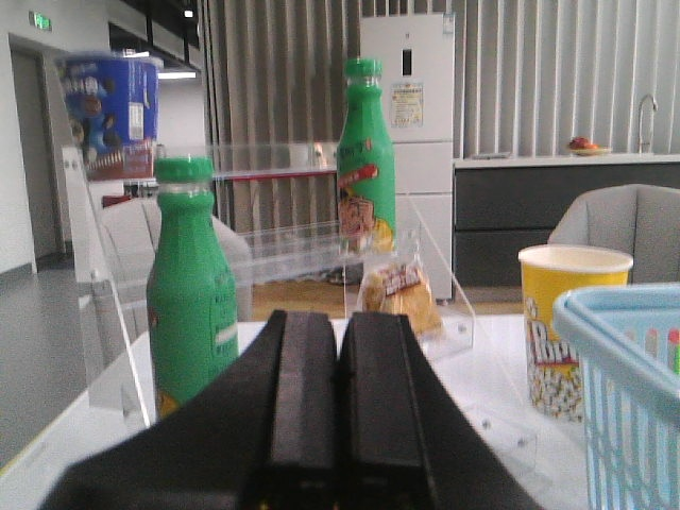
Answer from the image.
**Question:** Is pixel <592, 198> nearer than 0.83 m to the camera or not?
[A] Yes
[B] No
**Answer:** [B] No

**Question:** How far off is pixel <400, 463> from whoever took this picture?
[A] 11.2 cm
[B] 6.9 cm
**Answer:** [B] 6.9 cm

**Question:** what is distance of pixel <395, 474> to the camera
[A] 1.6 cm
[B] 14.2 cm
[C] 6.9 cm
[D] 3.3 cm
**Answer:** [C] 6.9 cm

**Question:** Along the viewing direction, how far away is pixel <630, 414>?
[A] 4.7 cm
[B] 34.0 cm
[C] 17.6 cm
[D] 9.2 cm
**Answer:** [B] 34.0 cm

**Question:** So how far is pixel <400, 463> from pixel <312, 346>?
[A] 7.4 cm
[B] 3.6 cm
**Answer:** [B] 3.6 cm

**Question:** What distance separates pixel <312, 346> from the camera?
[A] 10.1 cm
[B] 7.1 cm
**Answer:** [A] 10.1 cm

